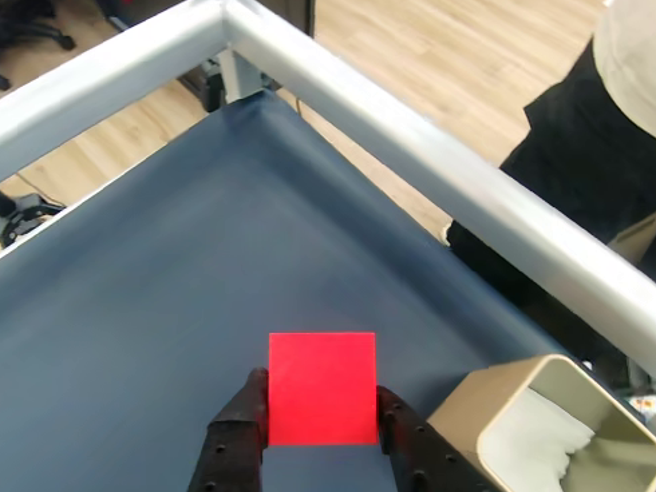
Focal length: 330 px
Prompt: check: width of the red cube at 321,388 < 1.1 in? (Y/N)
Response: N

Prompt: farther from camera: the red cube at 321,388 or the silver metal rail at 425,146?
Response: silver metal rail

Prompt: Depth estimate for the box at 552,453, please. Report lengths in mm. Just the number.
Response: 208

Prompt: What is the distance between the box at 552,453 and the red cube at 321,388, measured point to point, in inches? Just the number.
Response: 7.4

